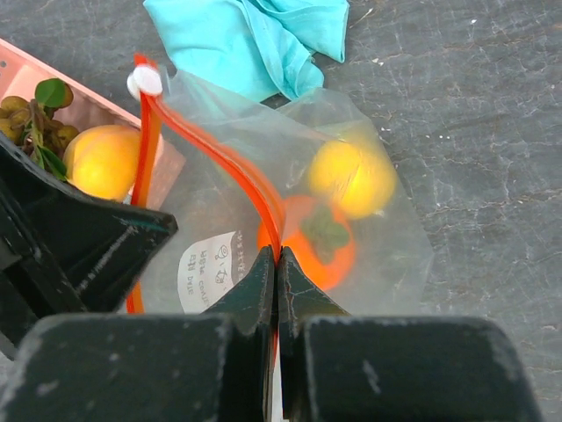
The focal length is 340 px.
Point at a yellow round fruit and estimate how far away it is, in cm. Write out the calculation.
Pixel: (356, 176)
Edges: (336, 202), (371, 149)
Apparent span = √((371 - 336)² + (202 - 149)²) = 64 px
Real span ≈ 6.8 cm
Distance from the camera = focal length × real span / apparent span = 340 × 6.8 / 64 = 36.1 cm
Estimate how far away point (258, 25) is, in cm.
33.4
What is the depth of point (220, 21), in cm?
34.3
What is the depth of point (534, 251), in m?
0.34
